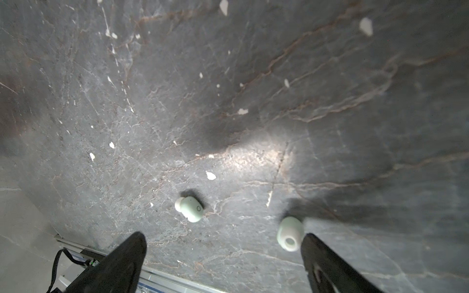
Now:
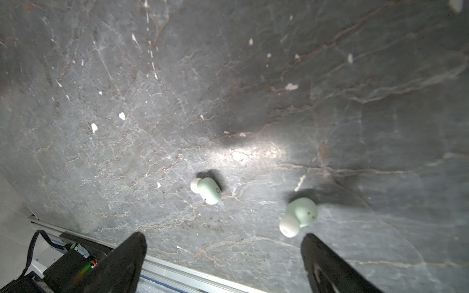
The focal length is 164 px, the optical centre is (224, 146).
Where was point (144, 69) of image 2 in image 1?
[122, 104]
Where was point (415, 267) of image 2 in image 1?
[396, 278]
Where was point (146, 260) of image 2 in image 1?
[153, 273]
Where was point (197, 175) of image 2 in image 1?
[181, 194]
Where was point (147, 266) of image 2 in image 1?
[155, 279]
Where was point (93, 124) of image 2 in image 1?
[91, 153]
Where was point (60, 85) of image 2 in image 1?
[61, 122]
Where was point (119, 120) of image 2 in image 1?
[110, 149]
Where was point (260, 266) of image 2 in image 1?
[252, 279]
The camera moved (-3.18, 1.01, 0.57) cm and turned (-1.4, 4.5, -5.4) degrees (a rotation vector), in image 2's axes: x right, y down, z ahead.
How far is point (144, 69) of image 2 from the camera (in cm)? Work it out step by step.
In image 1: (122, 104)
Lens distortion: small
With the camera's turn undone = (122, 104) rotated by (1.4, -4.5, 5.4) degrees = (107, 87)
Disparity in x = 107 - 144 = -37 px
Pixels from centre = 107 - 224 = -117 px
Depth = (focal length * move right - pixels from centre * move ahead) / disparity = (164 * (-3.18) - (-117) * 0.57) / (-37) = (-521.52 - (-66.69)) / (-37) = -454.83 / (-37) = 12.3 cm
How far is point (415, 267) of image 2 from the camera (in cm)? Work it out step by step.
In image 1: (396, 278)
Lens distortion: small, but non-square pixels can throw off triangulation
Depth by eye ≈ 10.4 cm
